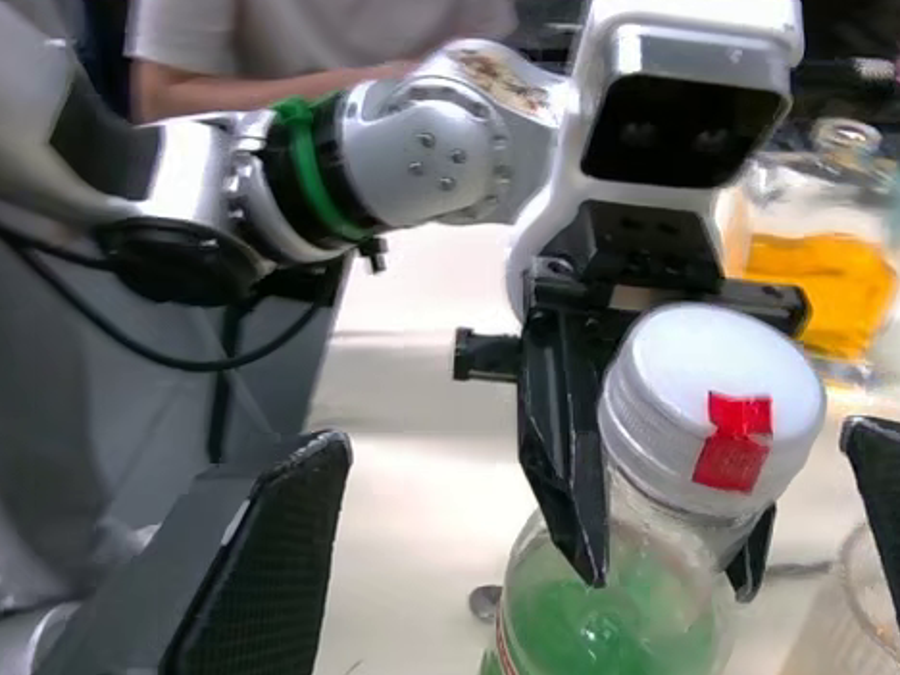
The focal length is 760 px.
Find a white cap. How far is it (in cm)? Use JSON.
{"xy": [712, 402], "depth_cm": 11.5}
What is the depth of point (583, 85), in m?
0.176
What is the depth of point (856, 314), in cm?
41.2
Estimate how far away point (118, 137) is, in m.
0.296
